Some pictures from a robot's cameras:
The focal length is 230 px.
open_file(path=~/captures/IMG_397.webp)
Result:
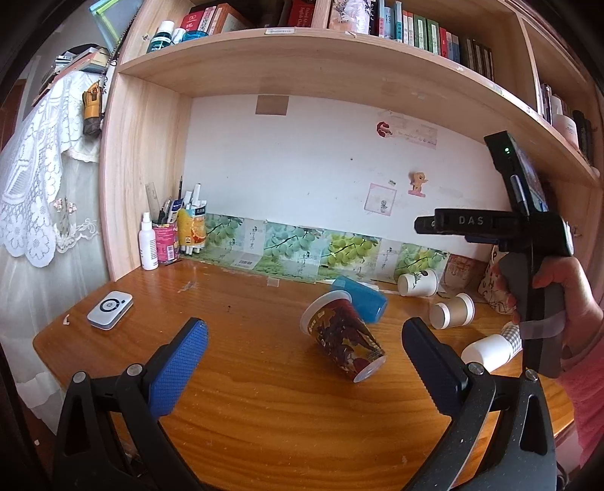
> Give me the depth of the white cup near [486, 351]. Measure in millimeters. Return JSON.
{"estimate_mm": 252}
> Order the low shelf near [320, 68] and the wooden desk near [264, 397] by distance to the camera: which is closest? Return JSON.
{"estimate": "wooden desk"}
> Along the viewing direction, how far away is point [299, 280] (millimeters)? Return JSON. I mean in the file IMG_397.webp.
{"estimate_mm": 533}
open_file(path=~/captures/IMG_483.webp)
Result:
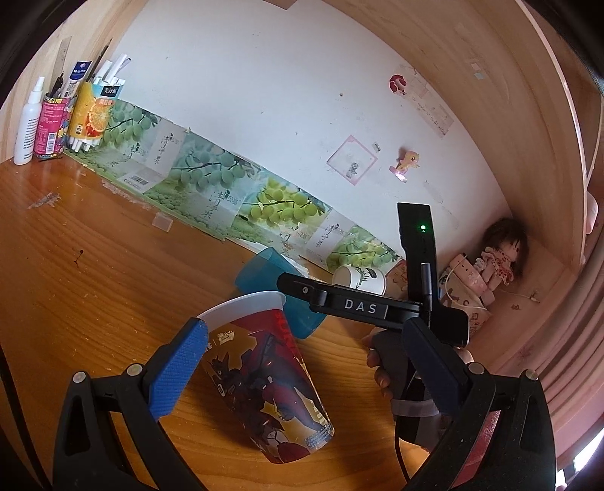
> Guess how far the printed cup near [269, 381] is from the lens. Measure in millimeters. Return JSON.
{"estimate_mm": 125}
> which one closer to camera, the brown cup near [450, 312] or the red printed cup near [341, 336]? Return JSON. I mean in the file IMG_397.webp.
{"estimate": "red printed cup"}
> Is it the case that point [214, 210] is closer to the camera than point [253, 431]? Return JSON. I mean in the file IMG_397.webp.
{"estimate": false}
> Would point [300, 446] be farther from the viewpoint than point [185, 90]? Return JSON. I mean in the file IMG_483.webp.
{"estimate": false}
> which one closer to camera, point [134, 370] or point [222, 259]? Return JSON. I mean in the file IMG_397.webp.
{"estimate": "point [134, 370]"}
